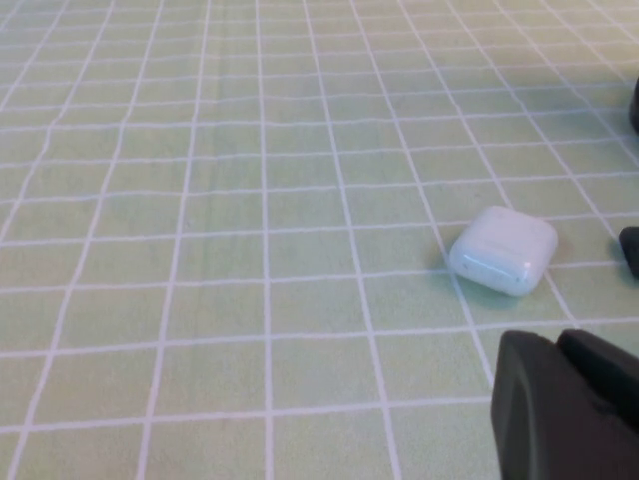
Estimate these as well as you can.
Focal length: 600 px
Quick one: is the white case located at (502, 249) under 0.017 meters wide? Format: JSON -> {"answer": false}
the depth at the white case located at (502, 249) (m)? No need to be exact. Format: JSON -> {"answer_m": 0.30}
